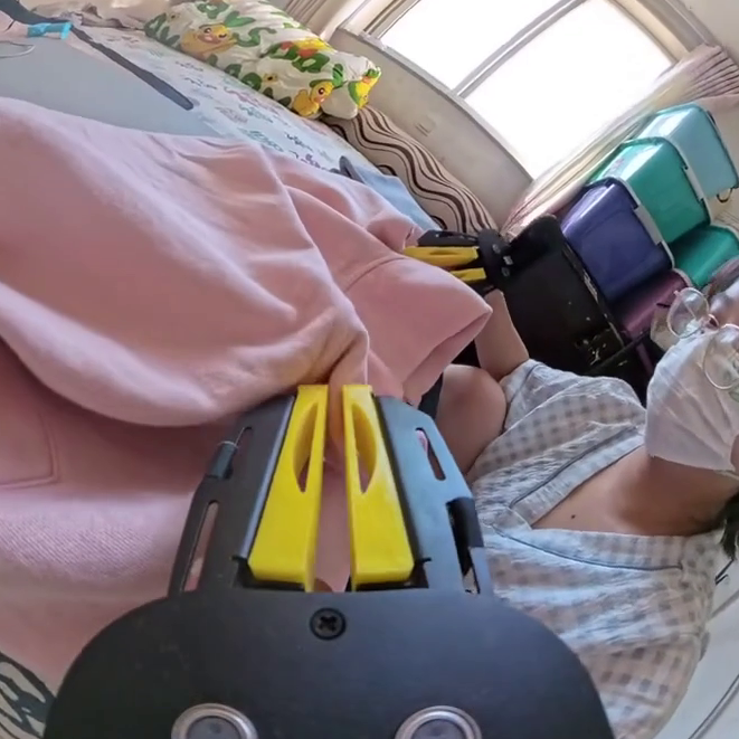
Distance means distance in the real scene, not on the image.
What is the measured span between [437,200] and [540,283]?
735 millimetres

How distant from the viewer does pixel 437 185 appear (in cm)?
164.6

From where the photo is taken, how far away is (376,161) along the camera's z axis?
161.9 cm

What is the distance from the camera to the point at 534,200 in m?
1.636

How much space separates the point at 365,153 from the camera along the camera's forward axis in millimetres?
1612

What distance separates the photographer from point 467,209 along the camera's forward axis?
5.524 feet

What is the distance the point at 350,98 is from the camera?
4.502 ft

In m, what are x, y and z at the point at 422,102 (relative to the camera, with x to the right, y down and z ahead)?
(0.421, -1.865, 1.740)

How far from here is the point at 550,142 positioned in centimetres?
173.8

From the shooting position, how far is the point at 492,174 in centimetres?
182.8

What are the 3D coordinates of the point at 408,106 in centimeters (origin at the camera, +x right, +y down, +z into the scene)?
(32.7, -184.8, 177.5)

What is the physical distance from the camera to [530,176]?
1733 millimetres

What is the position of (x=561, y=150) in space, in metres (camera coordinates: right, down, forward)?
(1.429, -1.563, 1.727)
